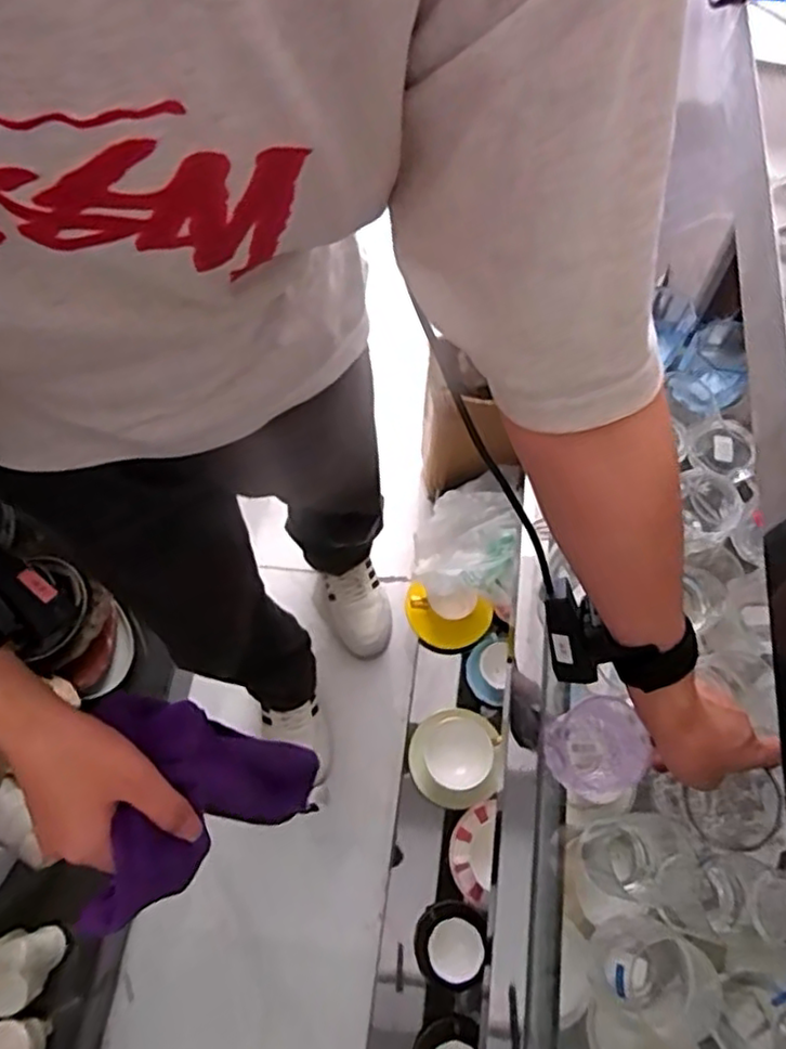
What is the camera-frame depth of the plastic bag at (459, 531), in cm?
111.0
